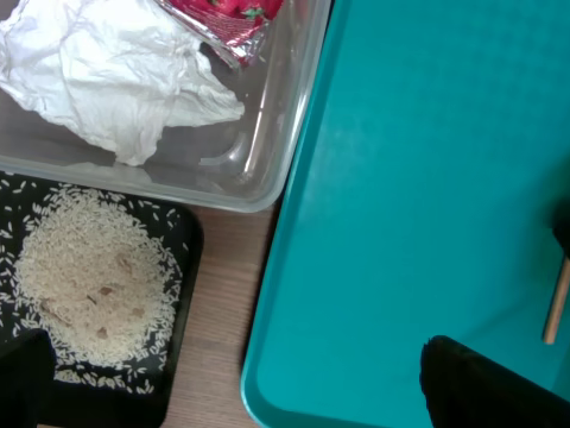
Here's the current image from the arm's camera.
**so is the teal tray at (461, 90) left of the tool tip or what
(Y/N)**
N

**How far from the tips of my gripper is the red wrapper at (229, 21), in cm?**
22.9 centimeters

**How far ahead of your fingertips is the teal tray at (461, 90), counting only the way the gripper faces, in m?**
0.247 meters

